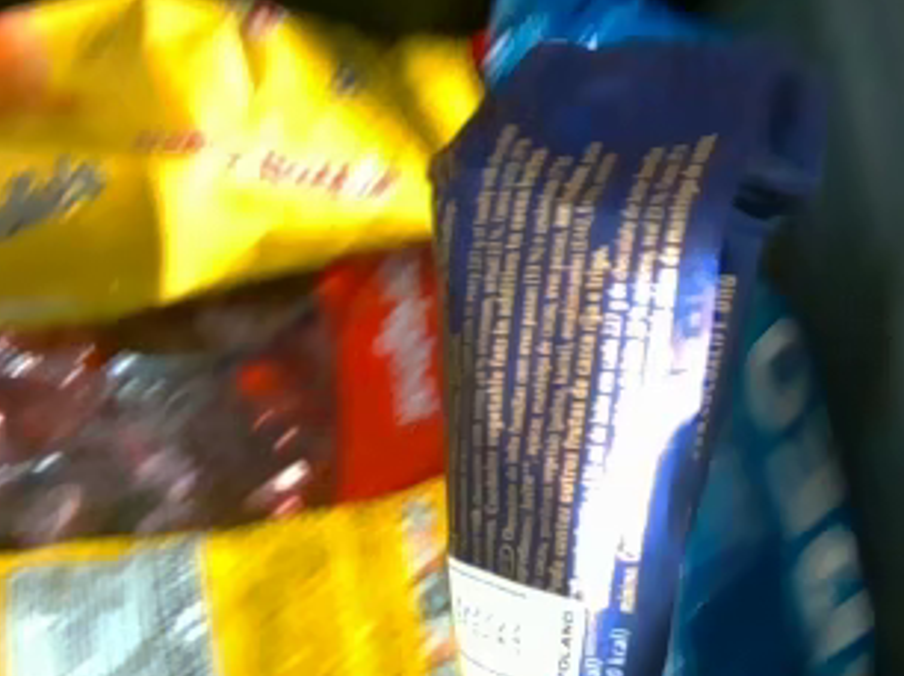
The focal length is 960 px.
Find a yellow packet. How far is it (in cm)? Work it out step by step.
Position in the image: (119, 149)
Edge pixels: (27, 7), (70, 320)
Span in pixels = sqrt((70 - 27)^2 + (320 - 7)^2) = 316 px
True span: about 4.5 cm
Distance = focal length * true span / span in pixels = 960 * 4.5 / 316 = 13.7 cm
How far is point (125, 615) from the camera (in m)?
0.150
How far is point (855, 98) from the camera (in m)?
0.144
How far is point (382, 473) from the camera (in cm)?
17.0
